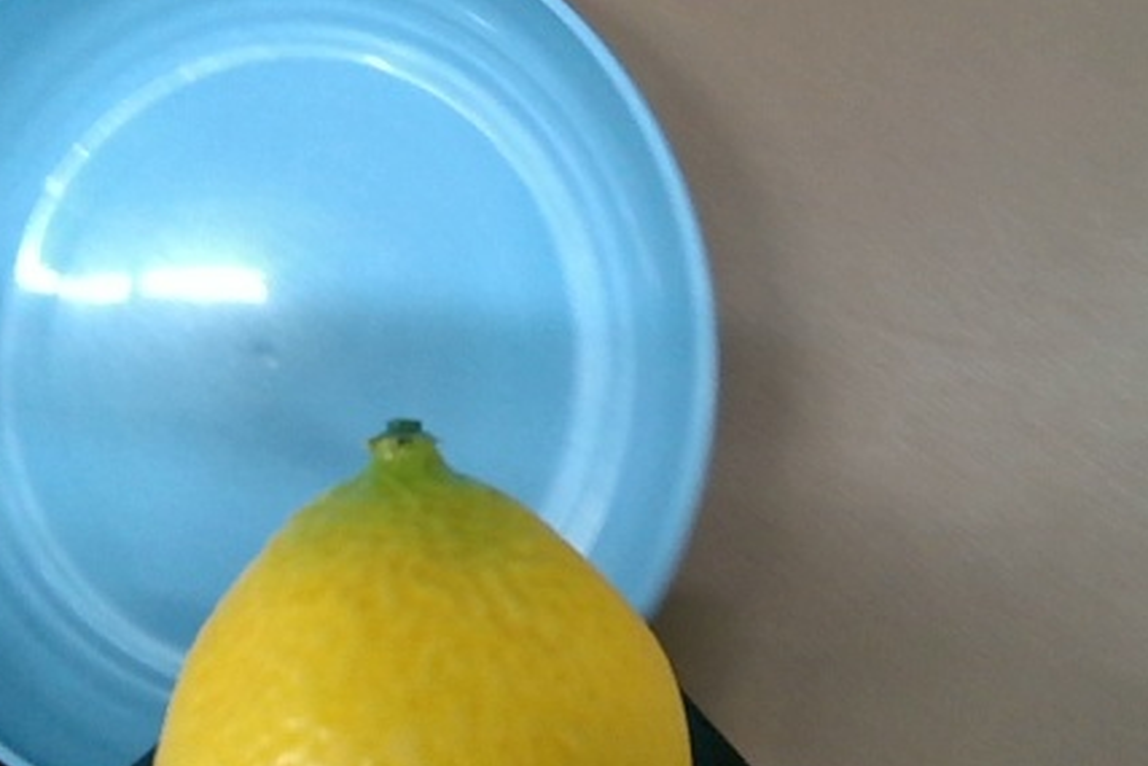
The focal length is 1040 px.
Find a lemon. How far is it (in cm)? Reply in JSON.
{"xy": [426, 759], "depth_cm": 9.2}
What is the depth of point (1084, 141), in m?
0.210
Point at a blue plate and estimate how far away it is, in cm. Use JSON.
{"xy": [264, 173], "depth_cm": 23.4}
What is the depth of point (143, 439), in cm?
23.7
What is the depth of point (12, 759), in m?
0.218
